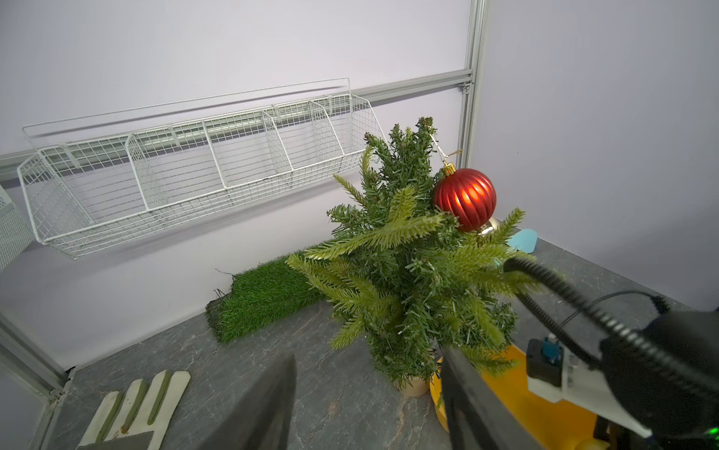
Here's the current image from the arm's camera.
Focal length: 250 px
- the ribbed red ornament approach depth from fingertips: 14.6 cm
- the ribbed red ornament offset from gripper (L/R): 9.0 cm right
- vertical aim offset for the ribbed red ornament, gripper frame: 0.4 cm up
